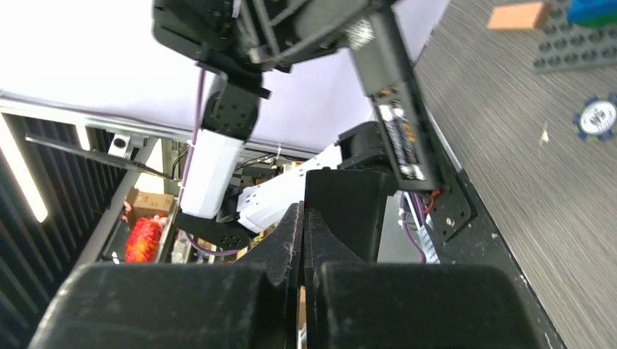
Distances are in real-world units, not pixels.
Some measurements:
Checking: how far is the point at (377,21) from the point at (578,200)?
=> distance from the point at (377,21) to the point at (578,200) is roughly 9.7 inches
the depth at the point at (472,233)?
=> The point at (472,233) is at a depth of 14.9 inches.
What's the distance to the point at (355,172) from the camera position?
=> Judging by eye, the point at (355,172) is 5.7 inches from the camera.
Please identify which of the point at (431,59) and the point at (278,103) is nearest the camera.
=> Of the two, the point at (431,59) and the point at (278,103), the one nearest the camera is the point at (431,59).
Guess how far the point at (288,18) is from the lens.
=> Looking through the camera, the point at (288,18) is about 7.8 inches away.
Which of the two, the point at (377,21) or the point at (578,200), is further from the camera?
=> Ranking the point at (377,21) and the point at (578,200) by depth, the farther comes out as the point at (578,200).
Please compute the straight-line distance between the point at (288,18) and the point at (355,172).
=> The point at (288,18) and the point at (355,172) sit about 4.6 inches from each other.
